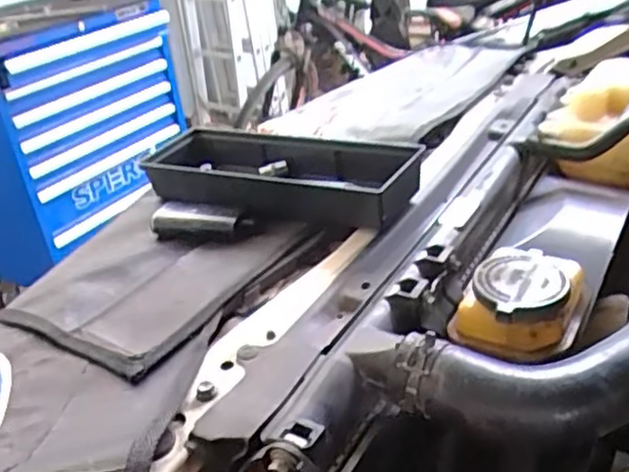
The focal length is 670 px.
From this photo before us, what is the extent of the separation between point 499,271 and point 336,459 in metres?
0.17

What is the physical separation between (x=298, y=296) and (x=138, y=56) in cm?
180.1

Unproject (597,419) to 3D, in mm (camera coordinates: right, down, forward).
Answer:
(164, 106, 381)

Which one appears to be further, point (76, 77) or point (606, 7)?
point (76, 77)

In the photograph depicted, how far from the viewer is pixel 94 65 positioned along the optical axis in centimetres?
194.7

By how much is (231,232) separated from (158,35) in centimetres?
177.1

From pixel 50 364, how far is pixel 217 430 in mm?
160

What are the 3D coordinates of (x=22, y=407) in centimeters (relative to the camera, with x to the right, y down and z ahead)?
(-19.3, 11.4, 45.7)

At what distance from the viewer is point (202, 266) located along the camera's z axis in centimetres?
58.4

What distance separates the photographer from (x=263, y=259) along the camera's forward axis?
567 millimetres

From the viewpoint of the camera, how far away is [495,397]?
0.38 meters

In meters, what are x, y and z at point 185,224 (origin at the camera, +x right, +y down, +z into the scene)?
(-0.117, -0.010, 0.624)

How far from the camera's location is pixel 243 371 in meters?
0.46

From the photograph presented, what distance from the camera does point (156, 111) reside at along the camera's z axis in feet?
7.45

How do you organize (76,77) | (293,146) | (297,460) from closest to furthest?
(297,460) → (293,146) → (76,77)

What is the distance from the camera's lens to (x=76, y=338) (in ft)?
1.67

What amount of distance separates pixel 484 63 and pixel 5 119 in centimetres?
112.1

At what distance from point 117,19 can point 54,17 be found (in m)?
0.25

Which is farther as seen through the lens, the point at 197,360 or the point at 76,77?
the point at 76,77

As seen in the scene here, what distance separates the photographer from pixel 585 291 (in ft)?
1.61

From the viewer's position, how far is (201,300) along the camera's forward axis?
529 mm

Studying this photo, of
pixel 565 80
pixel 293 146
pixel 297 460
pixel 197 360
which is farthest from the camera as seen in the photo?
pixel 565 80

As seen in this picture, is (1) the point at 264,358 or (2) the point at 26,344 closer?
(1) the point at 264,358
